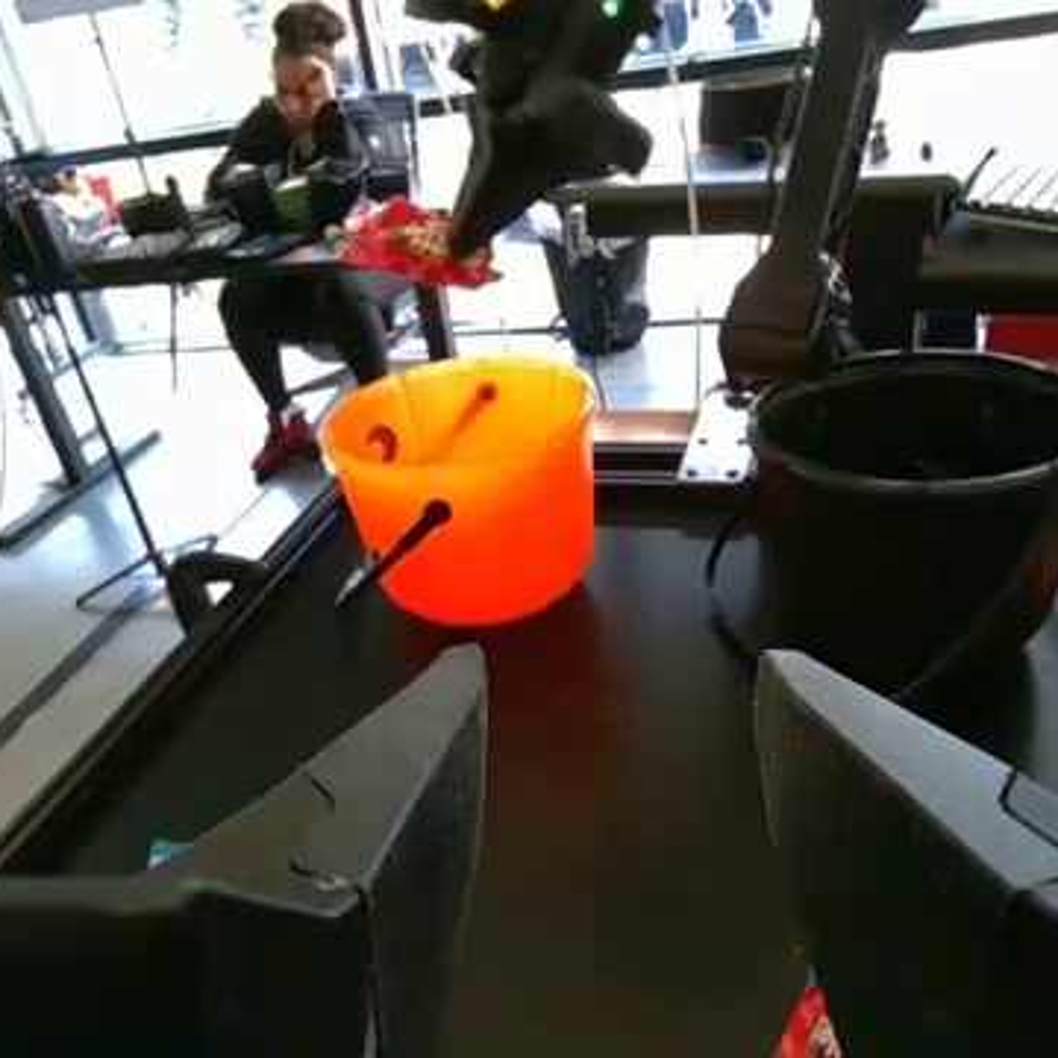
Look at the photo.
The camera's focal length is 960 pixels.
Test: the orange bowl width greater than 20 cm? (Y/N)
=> N
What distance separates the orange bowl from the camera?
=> In this image, the depth of the orange bowl is roughly 54.6 cm.
